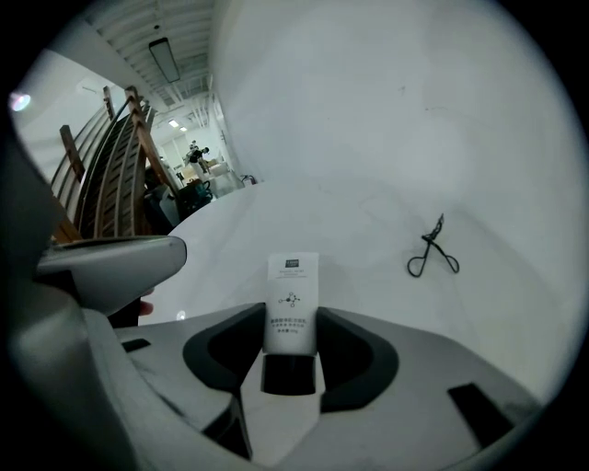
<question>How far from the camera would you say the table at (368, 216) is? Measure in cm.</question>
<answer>The depth is 20.7 cm.</answer>
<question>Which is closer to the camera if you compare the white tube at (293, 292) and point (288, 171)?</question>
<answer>The white tube at (293, 292).</answer>
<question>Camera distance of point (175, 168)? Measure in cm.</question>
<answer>The camera is 253.5 cm from point (175, 168).</answer>
